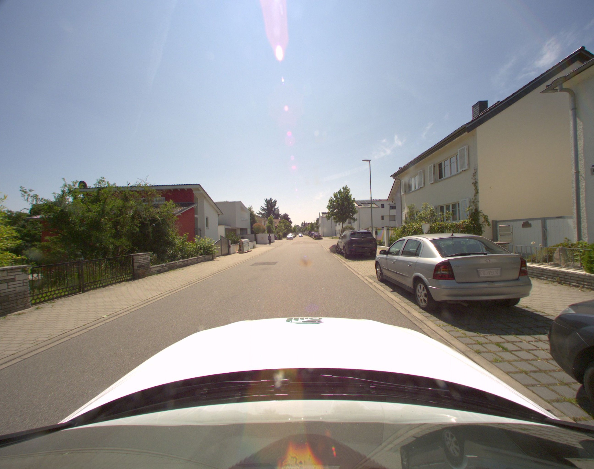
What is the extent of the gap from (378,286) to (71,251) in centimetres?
1113

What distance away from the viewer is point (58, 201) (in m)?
9.01

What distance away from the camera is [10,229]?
181 inches

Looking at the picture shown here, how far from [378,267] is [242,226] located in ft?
109

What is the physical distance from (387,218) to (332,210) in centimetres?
4170

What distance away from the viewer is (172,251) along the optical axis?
1100 centimetres

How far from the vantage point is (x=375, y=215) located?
55010 mm

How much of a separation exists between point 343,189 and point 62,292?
16.7 metres

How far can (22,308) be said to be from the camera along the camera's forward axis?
495 cm

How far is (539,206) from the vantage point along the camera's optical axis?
11.6m

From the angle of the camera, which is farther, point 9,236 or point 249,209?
point 249,209

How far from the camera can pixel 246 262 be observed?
13600 millimetres

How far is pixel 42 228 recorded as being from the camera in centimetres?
798

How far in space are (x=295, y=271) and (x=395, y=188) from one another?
33.5 meters

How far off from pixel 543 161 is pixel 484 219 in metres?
4.32

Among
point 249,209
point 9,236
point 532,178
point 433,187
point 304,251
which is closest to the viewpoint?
point 9,236

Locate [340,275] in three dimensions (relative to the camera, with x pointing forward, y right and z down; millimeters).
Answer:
(8248, 1463, 1542)

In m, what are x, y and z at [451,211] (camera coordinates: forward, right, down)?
(14.06, 9.53, -1.32)

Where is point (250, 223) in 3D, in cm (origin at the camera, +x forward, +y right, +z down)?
(4442, -1010, -197)

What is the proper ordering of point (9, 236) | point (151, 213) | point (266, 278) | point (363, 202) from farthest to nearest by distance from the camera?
point (363, 202), point (151, 213), point (266, 278), point (9, 236)

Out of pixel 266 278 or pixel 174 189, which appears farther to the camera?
pixel 174 189

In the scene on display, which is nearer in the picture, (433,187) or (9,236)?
(9,236)

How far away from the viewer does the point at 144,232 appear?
10970 millimetres
